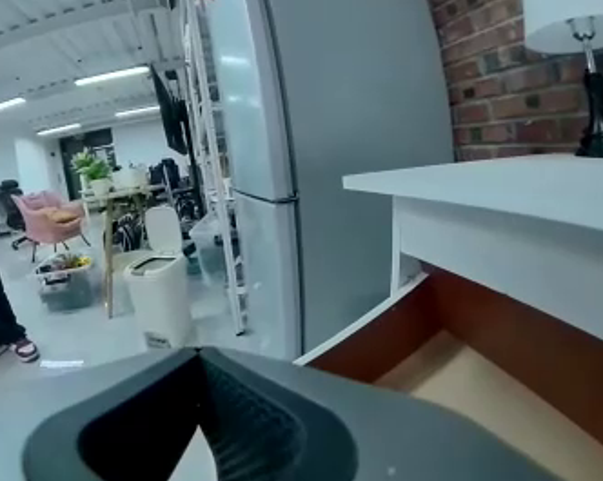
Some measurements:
Prompt: What's the depth of the spot at (x=120, y=289) in this frame?
A. 610.7 cm B. 314.7 cm C. 162.2 cm
Response: C

Prompt: What's the depth of the spot at (x=229, y=155) in this frame?
A. 62.7 cm B. 90.7 cm
Response: B

Prompt: What's the depth of the spot at (x=97, y=293) in this frame?
A. 104.2 cm B. 48.7 cm C. 152.4 cm D. 71.3 cm
Response: C

Prompt: What's the depth of the spot at (x=287, y=264) in this frame?
A. 15.8 cm B. 31.3 cm C. 8.0 cm D. 61.8 cm
Response: D

Prompt: What's the depth of the spot at (x=138, y=46) in this frame?
A. 133.1 cm B. 611.5 cm C. 1311.0 cm D. 285.3 cm
Response: D

